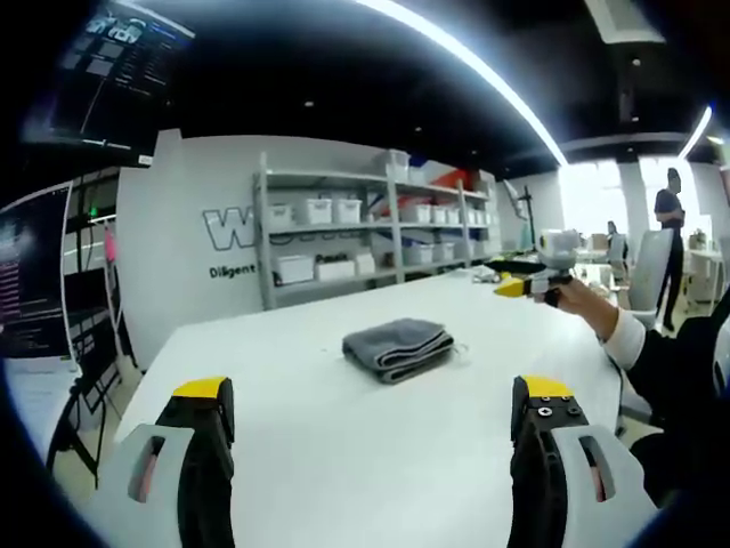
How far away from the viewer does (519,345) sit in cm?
43.8

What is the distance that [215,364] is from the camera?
1.526 ft

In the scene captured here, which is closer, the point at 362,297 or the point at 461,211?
the point at 362,297

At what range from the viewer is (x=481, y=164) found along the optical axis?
180.95 inches

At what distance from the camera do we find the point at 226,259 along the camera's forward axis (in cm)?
235.8

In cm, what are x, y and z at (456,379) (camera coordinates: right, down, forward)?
(15.0, 18.5, 36.6)

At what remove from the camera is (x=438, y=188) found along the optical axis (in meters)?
3.41

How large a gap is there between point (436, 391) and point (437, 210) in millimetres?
3335

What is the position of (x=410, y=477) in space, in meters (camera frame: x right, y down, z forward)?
(0.042, 0.214, 0.179)

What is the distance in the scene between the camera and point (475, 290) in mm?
1043

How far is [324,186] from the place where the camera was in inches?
111.67

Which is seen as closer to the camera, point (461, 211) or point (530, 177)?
point (461, 211)

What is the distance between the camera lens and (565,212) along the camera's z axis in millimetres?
4164

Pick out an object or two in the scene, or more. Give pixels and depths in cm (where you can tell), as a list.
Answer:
- white table [297,378]: 42.1 cm
- grey towel [399,346]: 41.5 cm
- person [668,211]
- chair [651,268]

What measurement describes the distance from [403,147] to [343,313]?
3619 millimetres

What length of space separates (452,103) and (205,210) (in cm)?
330.9

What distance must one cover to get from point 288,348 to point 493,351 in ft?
1.62

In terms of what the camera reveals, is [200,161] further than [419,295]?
Yes
